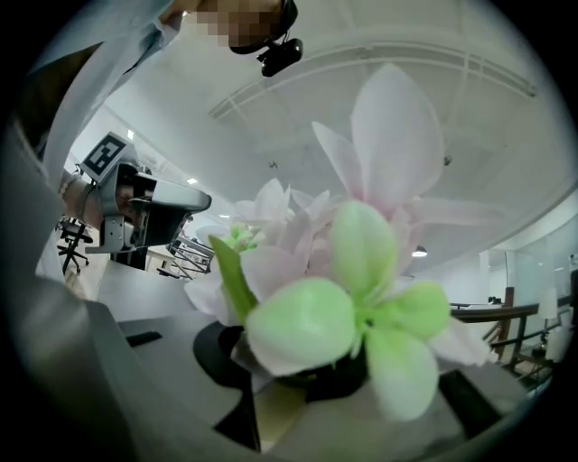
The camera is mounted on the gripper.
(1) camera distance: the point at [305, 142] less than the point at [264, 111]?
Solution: no
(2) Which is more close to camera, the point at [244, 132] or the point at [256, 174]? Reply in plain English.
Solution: The point at [244, 132] is nearer.
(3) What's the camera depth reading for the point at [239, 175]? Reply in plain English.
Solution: Approximately 3.30m.
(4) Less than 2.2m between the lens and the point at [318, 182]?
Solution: no
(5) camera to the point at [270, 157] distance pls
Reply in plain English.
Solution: Roughly 3.27m from the viewpoint.
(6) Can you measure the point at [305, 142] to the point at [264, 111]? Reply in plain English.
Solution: Somewhere around 1.06m.
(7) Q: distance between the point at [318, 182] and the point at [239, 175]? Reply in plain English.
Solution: It comes to 2.18m.
